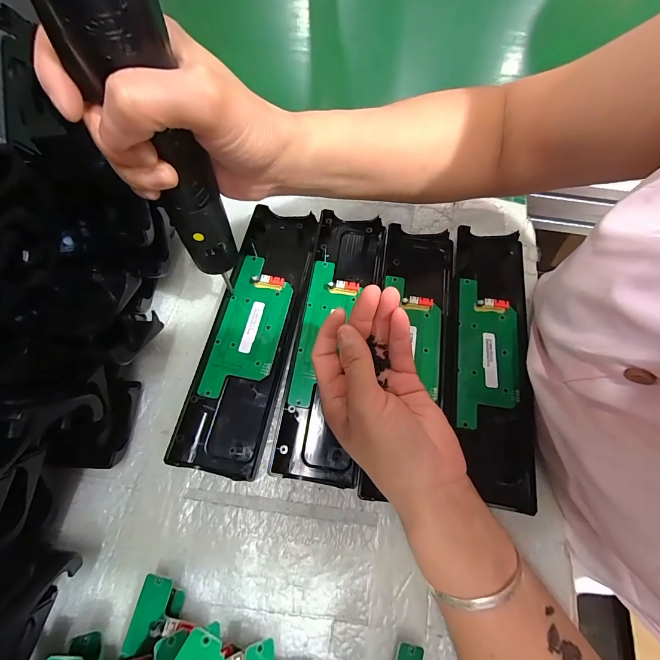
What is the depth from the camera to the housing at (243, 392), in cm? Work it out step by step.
Edge pixels: (293, 216), (207, 473)
Real size across the view ≈ 24.6 cm
Apparent size = √((293 − 207)² + (473 − 216)²) = 271 px
Focal length ≈ 330 px
Depth = focal length × real size / apparent size = 330 × 24.6 / 271 = 30.0 cm
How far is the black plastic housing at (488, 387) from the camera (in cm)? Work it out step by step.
Edge pixels: (483, 236), (492, 505)
Real size across the view ≈ 24.0 cm
Apparent size = √((492 − 483)² + (505 − 236)²) = 269 px
Depth = focal length × real size / apparent size = 330 × 24.0 / 269 = 29.4 cm
